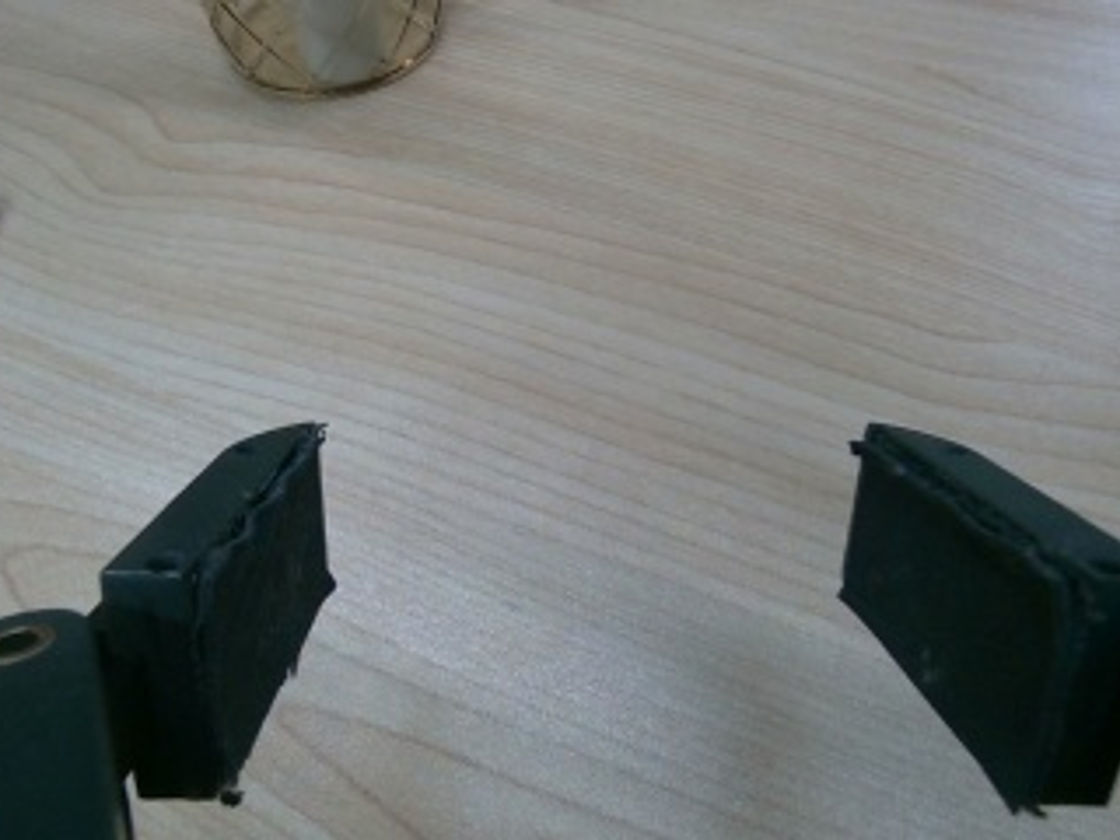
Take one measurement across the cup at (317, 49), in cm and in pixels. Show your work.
Physical span ≈ 5.7 cm
Edge pixels: (229, 49), (428, 49)
Span in pixels = 428 − 229 = 199 px
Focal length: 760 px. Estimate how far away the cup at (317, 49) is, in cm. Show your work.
Distance = focal length × physical span ÷ span in pixels = 760 × 5.7 ÷ 199 = 21.8 cm
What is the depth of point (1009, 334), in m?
0.165
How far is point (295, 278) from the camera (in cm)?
18.5
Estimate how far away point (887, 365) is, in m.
0.162
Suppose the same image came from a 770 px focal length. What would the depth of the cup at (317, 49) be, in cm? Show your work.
Distance = focal length × physical span ÷ span in pixels = 770 × 5.7 ÷ 199 = 22.1 cm
